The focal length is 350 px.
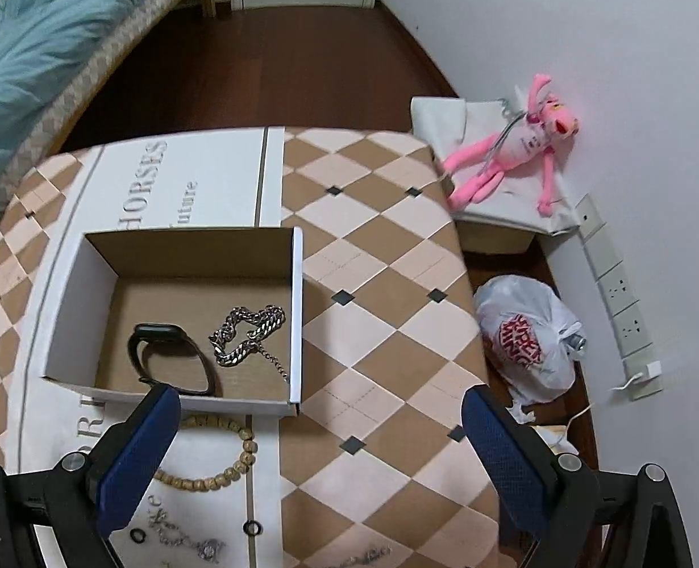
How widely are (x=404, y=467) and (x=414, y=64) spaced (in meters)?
1.714

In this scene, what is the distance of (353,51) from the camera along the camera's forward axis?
1433mm

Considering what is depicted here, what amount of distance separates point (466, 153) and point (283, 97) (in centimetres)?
76.7

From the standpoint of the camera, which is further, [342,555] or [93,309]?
[93,309]

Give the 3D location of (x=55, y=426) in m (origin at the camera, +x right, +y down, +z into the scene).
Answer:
(-0.248, 0.123, 0.202)

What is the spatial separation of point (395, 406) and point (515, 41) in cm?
102.0

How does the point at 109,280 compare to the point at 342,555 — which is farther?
the point at 109,280

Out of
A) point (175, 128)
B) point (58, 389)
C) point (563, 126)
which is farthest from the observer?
point (175, 128)

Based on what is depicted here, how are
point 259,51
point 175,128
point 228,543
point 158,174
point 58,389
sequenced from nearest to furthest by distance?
point 228,543 → point 58,389 → point 158,174 → point 175,128 → point 259,51

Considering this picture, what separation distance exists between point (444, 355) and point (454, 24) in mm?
1343

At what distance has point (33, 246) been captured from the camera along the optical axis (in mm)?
276

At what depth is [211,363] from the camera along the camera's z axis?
0.252 m

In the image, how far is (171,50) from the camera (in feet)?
4.430

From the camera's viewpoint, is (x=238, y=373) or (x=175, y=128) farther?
(x=175, y=128)

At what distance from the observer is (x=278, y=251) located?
0.856 feet

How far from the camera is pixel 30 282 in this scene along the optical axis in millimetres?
257

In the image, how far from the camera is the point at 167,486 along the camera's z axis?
202mm

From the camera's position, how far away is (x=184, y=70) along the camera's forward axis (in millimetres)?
1242

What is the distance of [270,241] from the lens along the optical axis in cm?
24.9

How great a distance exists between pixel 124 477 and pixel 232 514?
0.613 ft

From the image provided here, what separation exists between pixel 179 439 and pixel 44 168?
429 millimetres

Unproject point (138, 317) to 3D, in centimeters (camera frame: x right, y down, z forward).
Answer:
(-18.0, 2.8, 26.0)

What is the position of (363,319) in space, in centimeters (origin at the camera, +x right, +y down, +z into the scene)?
(1.2, 2.9, 28.7)
